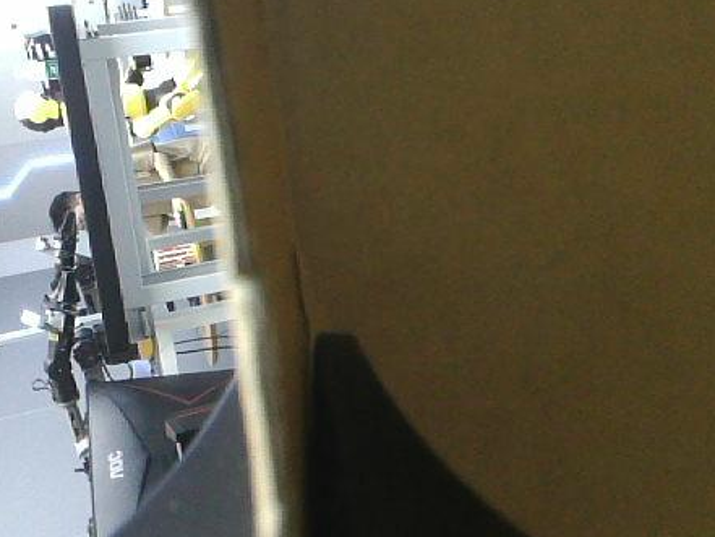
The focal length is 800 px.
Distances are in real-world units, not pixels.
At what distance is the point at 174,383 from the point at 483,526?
1743 millimetres

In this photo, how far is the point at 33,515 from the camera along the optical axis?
329.2 cm

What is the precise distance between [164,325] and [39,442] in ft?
6.575

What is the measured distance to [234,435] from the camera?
0.090 meters

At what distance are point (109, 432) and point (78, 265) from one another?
20.69 inches

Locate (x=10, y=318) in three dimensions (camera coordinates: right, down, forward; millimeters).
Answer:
(-1876, 274, 4287)

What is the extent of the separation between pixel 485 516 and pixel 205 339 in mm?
2162

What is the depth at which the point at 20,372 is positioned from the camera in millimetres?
4011

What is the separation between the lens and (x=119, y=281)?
188.8cm

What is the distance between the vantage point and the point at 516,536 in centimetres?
7.3

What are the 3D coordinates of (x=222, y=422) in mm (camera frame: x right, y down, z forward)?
(-15, 17, 93)

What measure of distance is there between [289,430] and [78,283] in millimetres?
1940

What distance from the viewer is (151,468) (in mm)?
1525

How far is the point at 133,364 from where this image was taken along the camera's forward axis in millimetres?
1995

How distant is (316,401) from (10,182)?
16.759 ft

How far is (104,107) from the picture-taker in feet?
5.946

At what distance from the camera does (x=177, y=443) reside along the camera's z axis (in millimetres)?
1531

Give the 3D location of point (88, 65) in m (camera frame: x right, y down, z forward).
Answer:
(-0.620, -0.467, 1.781)
